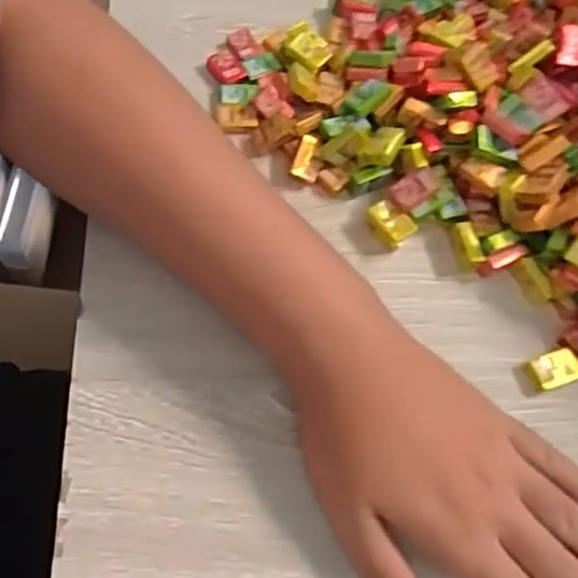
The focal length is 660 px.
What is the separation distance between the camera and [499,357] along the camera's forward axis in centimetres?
38.5

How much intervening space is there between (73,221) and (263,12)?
0.601 metres

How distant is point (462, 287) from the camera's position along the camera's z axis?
40.0 centimetres

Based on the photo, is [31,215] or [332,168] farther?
[31,215]

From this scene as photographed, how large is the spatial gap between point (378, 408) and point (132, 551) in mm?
129

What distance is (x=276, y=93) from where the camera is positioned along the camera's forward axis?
411mm

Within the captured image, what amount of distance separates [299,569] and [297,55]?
0.299m

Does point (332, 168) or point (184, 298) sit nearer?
point (184, 298)

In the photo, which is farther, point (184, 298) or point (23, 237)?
point (23, 237)

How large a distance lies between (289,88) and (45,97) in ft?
0.566

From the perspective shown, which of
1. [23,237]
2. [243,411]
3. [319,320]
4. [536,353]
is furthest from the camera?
[23,237]

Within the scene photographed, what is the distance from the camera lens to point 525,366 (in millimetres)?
384

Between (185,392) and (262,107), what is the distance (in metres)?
0.185

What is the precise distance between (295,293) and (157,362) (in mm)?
90

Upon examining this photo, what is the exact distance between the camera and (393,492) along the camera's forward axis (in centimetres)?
30.4

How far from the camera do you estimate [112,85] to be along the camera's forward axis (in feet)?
0.963

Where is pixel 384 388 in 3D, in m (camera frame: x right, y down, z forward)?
(0.041, 0.042, 0.310)

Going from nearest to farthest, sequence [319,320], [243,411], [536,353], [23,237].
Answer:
[319,320] → [243,411] → [536,353] → [23,237]

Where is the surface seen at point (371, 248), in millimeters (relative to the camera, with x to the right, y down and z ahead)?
(48, -26, 402)

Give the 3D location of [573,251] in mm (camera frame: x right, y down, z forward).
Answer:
(150, -22, 374)

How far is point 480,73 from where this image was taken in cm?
39.4

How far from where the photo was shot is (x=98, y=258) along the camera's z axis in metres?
0.364

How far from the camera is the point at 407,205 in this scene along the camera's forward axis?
39.2 centimetres
